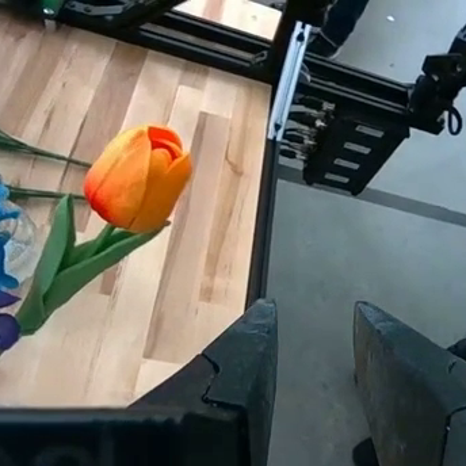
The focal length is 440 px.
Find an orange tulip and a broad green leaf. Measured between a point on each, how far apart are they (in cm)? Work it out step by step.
Orange tulip: at (137, 178), depth: about 15.7 cm
Broad green leaf: at (71, 279), depth: about 19.5 cm
Gap across the image: about 5.8 cm
Depth gap = 19.5 - 15.7 = 3.8 cm
Straight-line distance = sqrt(gap across the image^2 + depth gap^2) = sqrt(5.8^2 + 3.8^2) = 6.9 cm
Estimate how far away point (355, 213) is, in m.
1.735
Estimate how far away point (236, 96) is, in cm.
62.4
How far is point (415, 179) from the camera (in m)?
1.927
